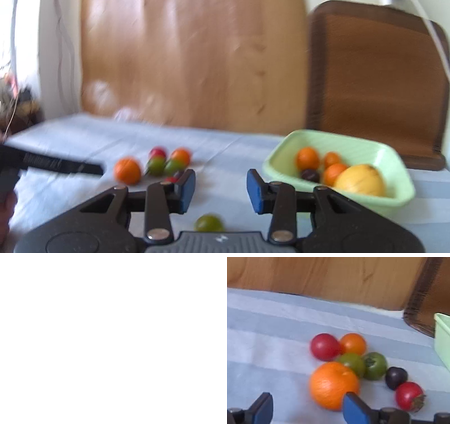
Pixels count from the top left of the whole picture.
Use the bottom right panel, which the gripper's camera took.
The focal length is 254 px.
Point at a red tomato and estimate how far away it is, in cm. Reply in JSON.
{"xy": [324, 346], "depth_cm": 25.4}
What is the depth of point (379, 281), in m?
0.46
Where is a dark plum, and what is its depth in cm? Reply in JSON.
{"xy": [396, 377], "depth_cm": 23.8}
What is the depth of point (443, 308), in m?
0.50
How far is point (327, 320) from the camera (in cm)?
37.3
